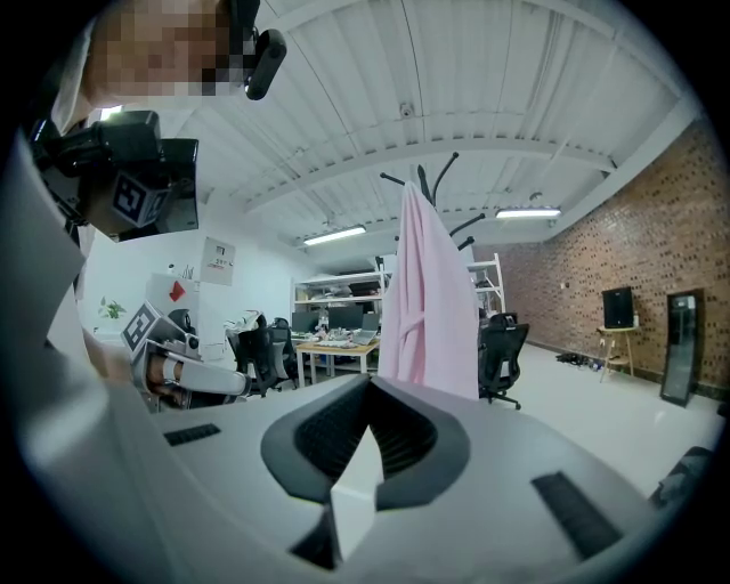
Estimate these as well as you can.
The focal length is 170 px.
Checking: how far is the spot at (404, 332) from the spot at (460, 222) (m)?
approx 3.252 metres
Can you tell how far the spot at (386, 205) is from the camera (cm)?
It's 268.1 centimetres away.
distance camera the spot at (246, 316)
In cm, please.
The camera is 136.9 centimetres from the spot at (246, 316).
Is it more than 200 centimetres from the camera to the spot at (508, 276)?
Yes
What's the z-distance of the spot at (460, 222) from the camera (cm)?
About 282.2 centimetres from the camera.
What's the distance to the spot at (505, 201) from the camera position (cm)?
Estimated at 227.2 centimetres.
